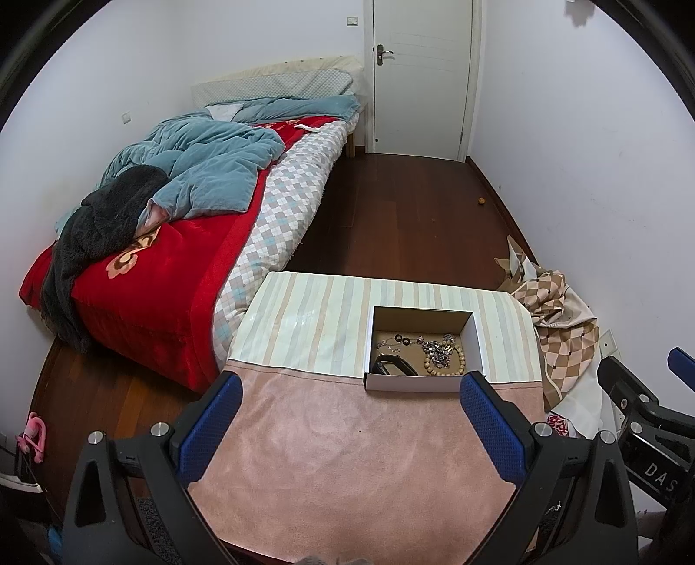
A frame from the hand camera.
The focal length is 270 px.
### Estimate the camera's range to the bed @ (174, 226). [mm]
roughly 648 mm

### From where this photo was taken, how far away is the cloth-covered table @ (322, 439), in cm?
roughly 35.3 cm

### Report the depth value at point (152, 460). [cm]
roughly 4.9 cm

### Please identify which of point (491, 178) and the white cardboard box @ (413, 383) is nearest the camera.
the white cardboard box @ (413, 383)

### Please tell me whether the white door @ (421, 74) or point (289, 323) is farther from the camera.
the white door @ (421, 74)

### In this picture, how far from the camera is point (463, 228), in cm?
roughly 141.3 cm

